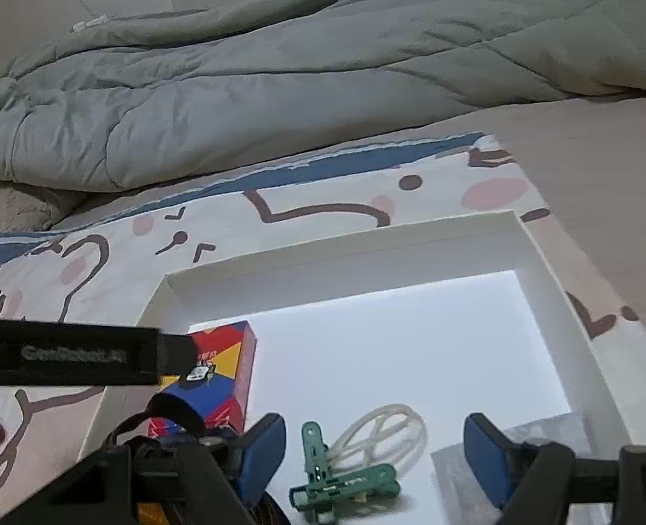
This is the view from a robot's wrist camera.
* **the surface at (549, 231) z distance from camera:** 0.31 m
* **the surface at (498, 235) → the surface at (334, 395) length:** 0.16 m
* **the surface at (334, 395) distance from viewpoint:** 0.26 m
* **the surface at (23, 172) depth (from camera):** 0.64 m
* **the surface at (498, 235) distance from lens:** 0.30 m
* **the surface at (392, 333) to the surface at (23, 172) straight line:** 0.69 m
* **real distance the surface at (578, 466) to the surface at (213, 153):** 0.64 m
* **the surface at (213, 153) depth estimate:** 0.64 m
